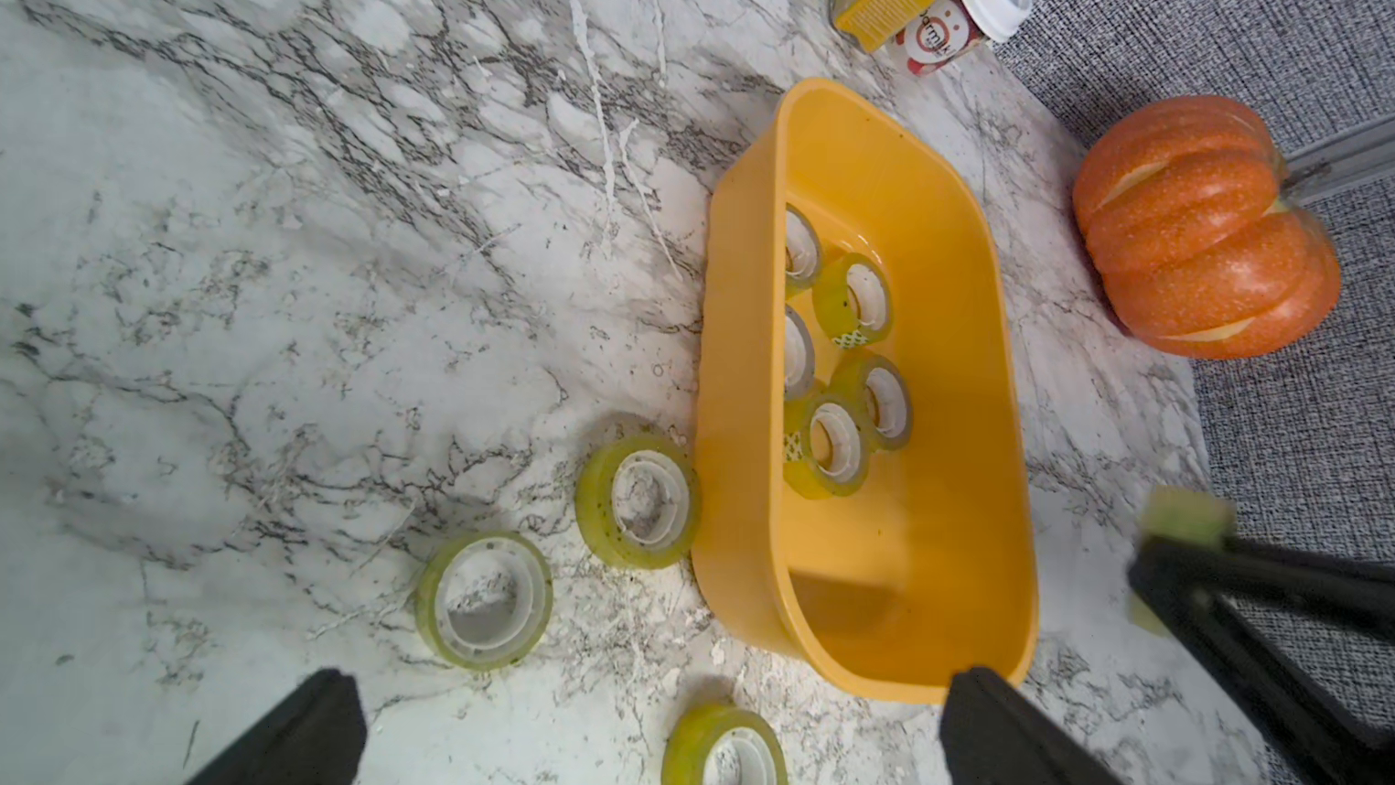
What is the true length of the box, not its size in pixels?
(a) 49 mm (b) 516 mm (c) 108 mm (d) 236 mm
d
